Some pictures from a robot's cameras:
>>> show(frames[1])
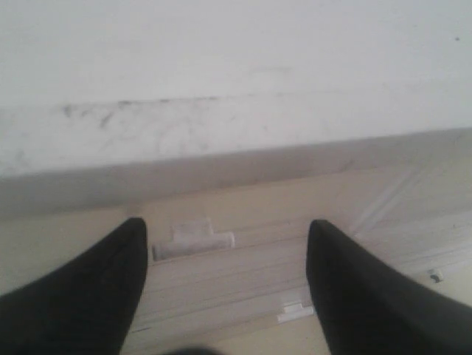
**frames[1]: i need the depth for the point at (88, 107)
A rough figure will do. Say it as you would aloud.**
three inches

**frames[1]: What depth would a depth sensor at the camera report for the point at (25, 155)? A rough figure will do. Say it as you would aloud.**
three inches

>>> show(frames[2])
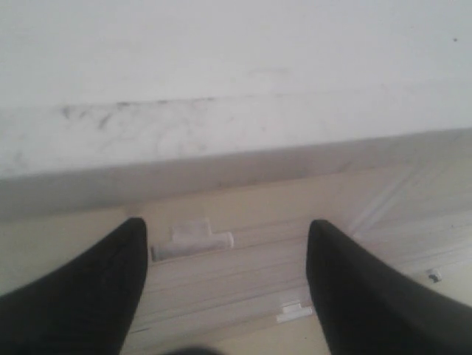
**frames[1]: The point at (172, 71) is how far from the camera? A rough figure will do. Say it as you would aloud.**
four inches

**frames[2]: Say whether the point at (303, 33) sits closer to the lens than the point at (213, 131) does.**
nope

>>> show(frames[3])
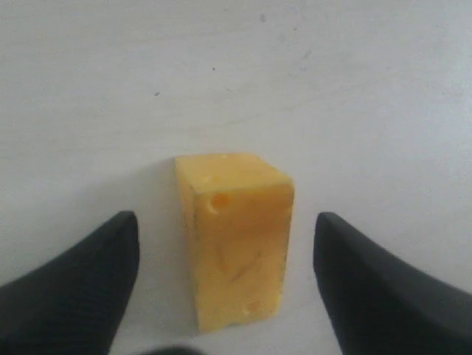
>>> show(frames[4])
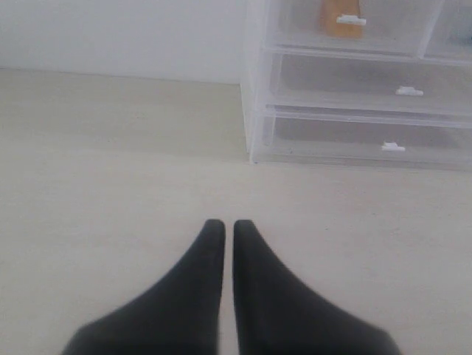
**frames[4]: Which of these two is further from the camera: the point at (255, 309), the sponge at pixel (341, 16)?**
the sponge at pixel (341, 16)

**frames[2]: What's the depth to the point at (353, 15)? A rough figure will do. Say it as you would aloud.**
five inches

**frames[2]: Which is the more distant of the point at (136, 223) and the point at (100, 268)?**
the point at (136, 223)

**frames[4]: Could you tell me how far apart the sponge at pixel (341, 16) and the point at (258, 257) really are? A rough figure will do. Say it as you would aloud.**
thirteen inches

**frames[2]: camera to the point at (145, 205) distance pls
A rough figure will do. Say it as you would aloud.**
four inches

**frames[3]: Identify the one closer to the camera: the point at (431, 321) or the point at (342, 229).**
the point at (431, 321)

